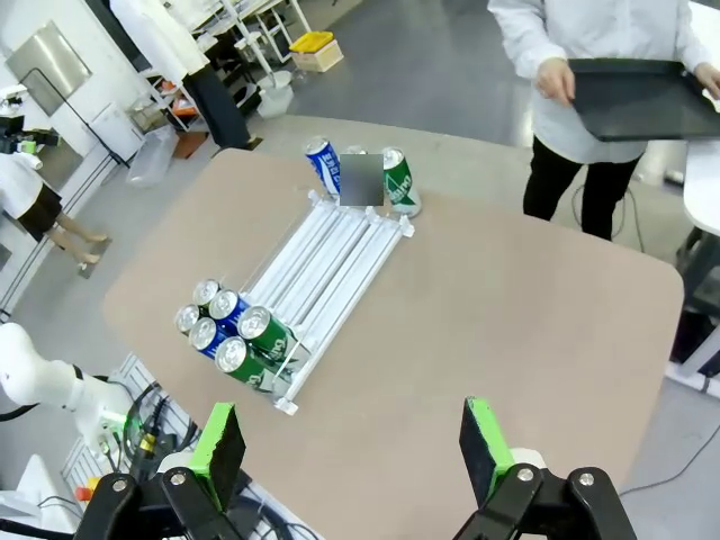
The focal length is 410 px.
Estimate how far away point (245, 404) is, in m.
0.652
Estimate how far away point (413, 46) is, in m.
2.799
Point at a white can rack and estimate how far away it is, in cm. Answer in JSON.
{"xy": [313, 280], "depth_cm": 72.9}
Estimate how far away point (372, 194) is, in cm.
74.8
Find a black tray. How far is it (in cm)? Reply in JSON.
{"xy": [628, 100], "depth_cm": 62.3}
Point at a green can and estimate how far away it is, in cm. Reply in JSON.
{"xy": [401, 188], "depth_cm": 66.9}
